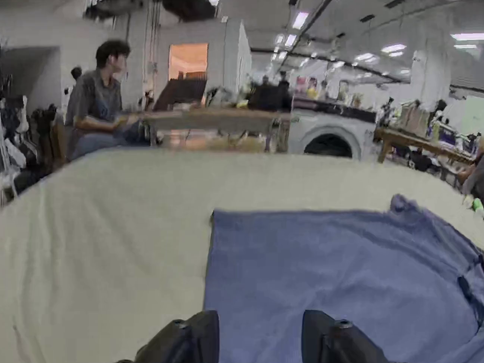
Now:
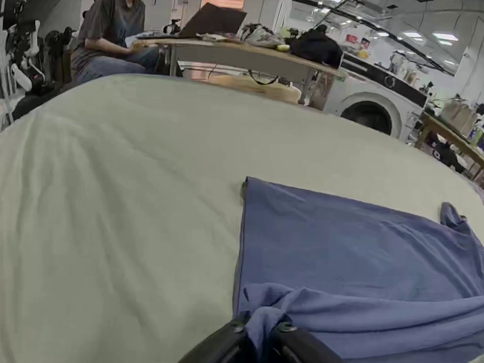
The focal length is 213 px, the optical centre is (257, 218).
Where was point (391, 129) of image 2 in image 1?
[351, 153]
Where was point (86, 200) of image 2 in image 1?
[103, 238]
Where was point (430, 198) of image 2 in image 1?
[381, 195]
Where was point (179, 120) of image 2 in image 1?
[164, 180]
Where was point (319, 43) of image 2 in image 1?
[273, 92]
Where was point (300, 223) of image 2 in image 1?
[258, 232]
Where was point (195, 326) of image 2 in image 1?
[186, 299]
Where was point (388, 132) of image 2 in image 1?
[349, 155]
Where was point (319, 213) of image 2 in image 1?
[273, 224]
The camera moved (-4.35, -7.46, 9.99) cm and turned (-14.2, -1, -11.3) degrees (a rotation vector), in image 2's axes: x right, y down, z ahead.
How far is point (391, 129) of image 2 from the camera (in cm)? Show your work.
Match in image 1: (351, 153)
Lens distortion: too large to triangulate
Depth by eye ≈ 106.6 cm
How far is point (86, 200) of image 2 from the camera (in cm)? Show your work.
Match in image 1: (103, 238)
Lens distortion: too large to triangulate
Depth by eye ≈ 22.0 cm
